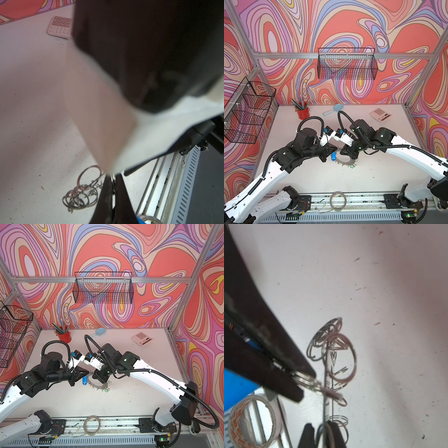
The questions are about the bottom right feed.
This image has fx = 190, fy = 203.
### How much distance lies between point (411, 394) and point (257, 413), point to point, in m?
0.266 m

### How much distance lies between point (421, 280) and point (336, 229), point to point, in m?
0.189 m

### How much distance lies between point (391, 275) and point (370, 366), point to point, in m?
0.154 m

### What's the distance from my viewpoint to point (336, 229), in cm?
36.9 cm

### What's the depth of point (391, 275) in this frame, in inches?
13.2 in

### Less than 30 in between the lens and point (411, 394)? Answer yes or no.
yes

